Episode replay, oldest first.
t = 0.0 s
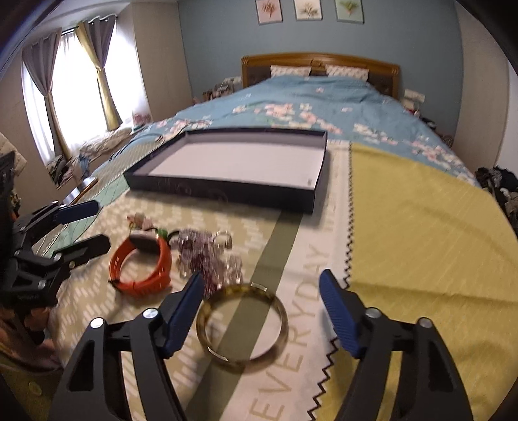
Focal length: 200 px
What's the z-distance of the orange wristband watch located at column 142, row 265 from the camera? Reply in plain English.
Roughly 6.6in.
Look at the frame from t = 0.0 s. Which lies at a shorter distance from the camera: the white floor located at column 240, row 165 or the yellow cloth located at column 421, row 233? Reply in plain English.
The yellow cloth is nearer the lens.
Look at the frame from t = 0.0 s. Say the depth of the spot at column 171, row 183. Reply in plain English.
Around 9.3in.
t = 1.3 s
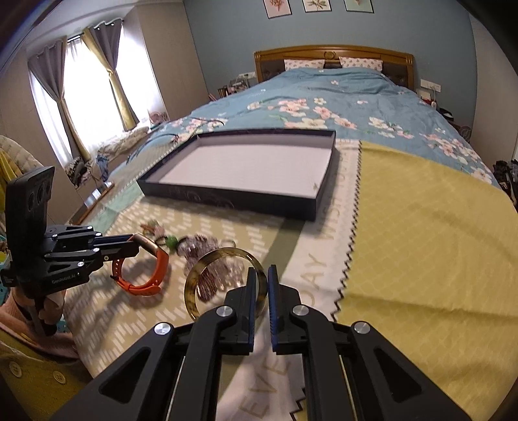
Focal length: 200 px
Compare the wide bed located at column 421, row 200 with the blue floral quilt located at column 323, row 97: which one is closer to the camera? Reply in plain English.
That's the wide bed.
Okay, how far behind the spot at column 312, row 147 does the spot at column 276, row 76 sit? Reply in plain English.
50.5in behind.
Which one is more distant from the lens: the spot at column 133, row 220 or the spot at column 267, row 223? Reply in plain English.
The spot at column 133, row 220 is more distant.
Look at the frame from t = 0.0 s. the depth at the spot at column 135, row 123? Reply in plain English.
Approximately 78.1in.
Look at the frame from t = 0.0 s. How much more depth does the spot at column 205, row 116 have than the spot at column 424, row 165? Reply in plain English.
About 30.5in further away.
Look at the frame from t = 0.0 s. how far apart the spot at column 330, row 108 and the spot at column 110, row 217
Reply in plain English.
Roughly 42.1in.
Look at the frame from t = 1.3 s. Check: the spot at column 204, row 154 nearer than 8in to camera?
Nope
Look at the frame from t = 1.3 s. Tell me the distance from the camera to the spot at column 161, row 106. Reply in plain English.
Maybe 78.8in.
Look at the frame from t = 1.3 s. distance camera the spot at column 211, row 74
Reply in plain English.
87.6in or so.
